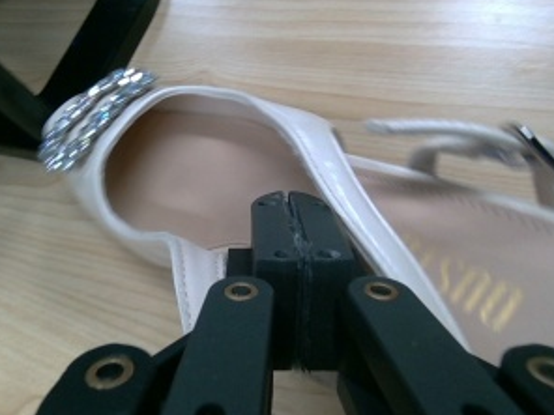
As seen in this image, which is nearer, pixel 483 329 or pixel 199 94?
pixel 483 329

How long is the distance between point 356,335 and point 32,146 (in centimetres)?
20.9

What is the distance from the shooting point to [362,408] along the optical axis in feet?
0.222

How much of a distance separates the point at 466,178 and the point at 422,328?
0.117m

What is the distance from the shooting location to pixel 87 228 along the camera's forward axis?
7.64 inches

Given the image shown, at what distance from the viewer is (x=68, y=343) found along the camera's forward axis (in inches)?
6.73

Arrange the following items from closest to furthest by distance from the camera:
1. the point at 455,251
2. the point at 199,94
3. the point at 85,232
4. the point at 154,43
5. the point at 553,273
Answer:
the point at 553,273 → the point at 455,251 → the point at 199,94 → the point at 85,232 → the point at 154,43

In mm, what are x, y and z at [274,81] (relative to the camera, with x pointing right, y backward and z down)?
(-2, -207, -64)

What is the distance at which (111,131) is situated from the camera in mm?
169

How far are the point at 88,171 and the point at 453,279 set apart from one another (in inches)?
5.83

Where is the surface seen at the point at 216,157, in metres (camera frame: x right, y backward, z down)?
(-0.026, -0.173, -0.021)

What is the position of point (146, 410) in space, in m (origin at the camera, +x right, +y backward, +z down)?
(-0.017, -0.054, 0.027)

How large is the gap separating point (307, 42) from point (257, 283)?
6.78 inches

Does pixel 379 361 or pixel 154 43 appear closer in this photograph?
pixel 379 361

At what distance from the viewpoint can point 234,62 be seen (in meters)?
0.219

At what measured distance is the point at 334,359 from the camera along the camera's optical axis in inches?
3.16

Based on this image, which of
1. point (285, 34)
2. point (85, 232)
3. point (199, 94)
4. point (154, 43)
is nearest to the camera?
point (199, 94)

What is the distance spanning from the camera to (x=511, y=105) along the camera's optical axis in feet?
0.564

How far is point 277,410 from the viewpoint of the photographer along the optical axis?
0.140 m

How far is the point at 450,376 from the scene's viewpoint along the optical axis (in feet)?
0.176

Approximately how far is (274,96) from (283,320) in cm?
14.5

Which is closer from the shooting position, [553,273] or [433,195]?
[553,273]

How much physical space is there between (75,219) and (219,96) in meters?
0.099
